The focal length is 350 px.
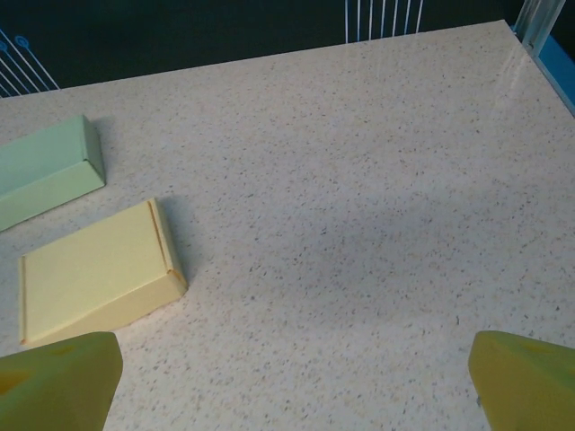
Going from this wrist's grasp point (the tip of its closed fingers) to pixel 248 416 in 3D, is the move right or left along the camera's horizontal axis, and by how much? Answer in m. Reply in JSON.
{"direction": "left", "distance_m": 0.036}

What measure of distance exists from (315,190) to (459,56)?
0.31 metres

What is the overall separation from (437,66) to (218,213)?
373 mm

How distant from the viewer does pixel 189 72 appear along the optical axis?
0.58 m

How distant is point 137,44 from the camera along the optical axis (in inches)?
21.66

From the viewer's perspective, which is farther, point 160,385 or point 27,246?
point 27,246

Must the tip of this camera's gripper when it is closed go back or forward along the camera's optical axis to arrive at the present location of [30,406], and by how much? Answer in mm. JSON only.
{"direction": "back", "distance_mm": 29}

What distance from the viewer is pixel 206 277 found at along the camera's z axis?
37.2 cm

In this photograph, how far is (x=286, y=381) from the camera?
30.7 cm

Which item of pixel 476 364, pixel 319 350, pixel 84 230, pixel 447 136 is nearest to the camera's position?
pixel 476 364

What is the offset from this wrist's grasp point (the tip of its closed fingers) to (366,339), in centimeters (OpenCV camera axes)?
(6.8, 7.4, 22.3)

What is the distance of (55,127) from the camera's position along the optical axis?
483 mm

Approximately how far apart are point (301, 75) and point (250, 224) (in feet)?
0.88

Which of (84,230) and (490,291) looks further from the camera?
(84,230)

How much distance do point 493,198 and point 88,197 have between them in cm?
49.1

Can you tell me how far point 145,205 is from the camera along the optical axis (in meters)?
0.38

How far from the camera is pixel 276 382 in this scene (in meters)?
0.31

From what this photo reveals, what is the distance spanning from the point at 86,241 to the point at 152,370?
0.15m

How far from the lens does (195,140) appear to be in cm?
48.9

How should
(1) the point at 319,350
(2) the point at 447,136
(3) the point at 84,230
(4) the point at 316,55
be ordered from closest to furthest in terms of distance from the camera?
(1) the point at 319,350, (3) the point at 84,230, (2) the point at 447,136, (4) the point at 316,55

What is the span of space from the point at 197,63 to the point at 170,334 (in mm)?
442

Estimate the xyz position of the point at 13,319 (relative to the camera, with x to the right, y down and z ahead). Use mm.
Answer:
(-299, 109, 377)

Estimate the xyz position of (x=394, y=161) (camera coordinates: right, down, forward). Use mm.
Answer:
(127, -69, 420)

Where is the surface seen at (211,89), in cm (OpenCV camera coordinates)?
(-12.1, -20.3, 54.7)

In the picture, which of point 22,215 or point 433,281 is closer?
point 433,281

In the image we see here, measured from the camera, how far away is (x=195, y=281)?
37.2cm

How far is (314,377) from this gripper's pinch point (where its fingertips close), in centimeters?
23.7
